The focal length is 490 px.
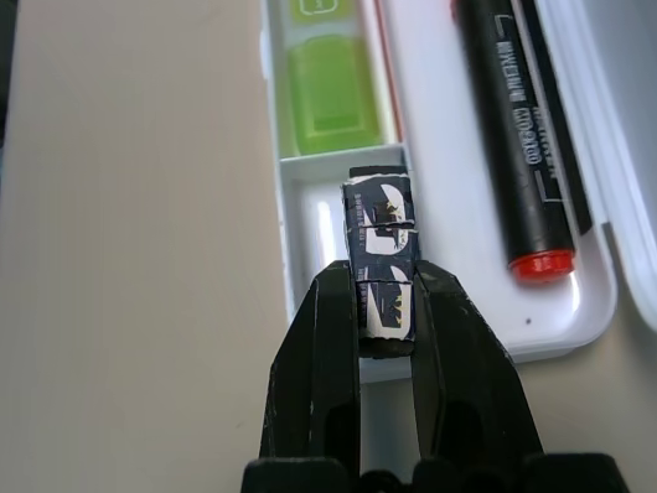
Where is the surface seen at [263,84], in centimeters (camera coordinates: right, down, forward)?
(-2.2, -5.4, 16.4)

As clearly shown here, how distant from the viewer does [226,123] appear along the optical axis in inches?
6.36

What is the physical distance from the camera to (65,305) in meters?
0.148

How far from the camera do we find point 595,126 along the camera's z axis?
0.132 metres

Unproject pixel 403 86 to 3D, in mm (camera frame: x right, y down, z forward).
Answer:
(24, -52, 156)

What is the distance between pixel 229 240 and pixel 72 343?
0.180 ft

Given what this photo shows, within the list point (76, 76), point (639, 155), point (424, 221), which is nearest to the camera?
point (639, 155)

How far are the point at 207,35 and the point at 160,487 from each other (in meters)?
0.144

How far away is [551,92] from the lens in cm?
14.0

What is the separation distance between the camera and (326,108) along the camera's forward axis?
14.6 centimetres

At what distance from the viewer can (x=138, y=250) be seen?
15.2 cm

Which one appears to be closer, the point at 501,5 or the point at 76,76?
the point at 501,5

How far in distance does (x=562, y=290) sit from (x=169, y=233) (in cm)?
11.7

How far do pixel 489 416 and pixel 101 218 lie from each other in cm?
13.0

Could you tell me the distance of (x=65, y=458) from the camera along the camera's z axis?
13.7cm

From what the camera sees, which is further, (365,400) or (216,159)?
(216,159)

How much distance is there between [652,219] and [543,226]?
0.081ft

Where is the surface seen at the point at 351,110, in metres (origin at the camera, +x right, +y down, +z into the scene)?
(0.007, -0.041, 0.146)

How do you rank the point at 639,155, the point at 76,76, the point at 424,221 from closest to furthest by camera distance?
the point at 639,155, the point at 424,221, the point at 76,76

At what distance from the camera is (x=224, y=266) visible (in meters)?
0.148

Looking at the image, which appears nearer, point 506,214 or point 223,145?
point 506,214

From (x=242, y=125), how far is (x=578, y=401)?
13.0cm

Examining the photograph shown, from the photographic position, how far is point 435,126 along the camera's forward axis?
0.151 meters
